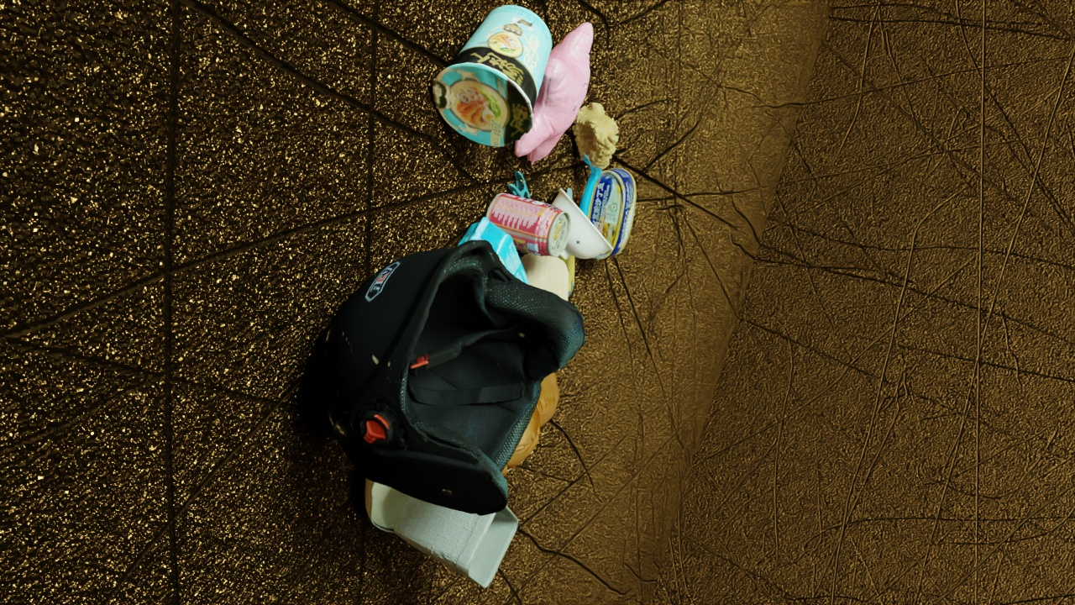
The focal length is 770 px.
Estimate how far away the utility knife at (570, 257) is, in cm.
122.8
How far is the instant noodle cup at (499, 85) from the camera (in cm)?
81.7
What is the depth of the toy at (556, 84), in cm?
96.7
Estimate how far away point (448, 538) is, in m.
0.882
